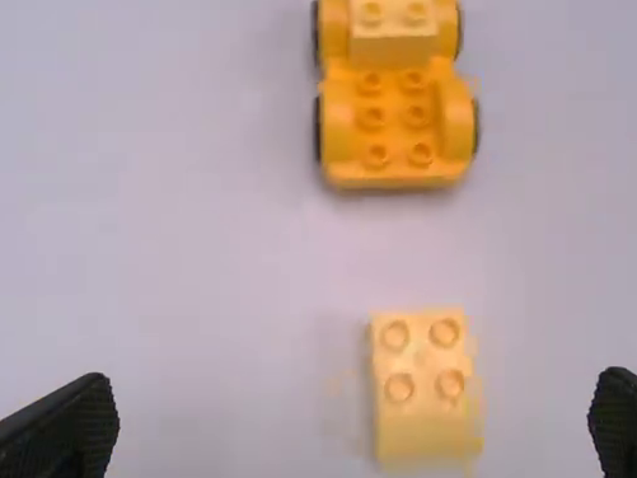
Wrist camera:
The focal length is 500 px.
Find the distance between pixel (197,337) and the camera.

I'd say 0.182 m.

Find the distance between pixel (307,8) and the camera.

I'd say 0.229 m.

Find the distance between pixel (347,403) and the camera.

I'd say 0.173 m.

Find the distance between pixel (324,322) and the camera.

I'd say 0.182 m.

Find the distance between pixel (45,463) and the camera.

I'd say 0.078 m.

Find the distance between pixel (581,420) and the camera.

I'd say 0.168 m.

